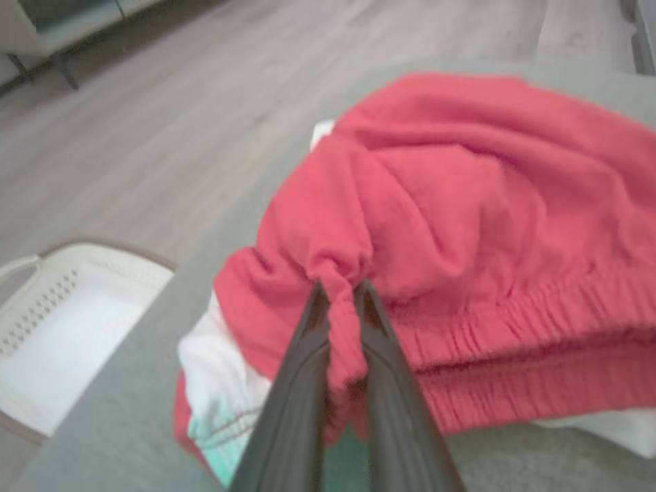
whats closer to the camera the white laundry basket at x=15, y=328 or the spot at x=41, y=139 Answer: the white laundry basket at x=15, y=328
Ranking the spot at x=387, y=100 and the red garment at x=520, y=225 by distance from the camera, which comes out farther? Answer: the spot at x=387, y=100
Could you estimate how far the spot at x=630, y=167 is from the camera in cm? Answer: 11.1 centimeters
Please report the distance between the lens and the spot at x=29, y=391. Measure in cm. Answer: 42.3 centimeters
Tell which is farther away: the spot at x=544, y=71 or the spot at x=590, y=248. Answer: the spot at x=544, y=71
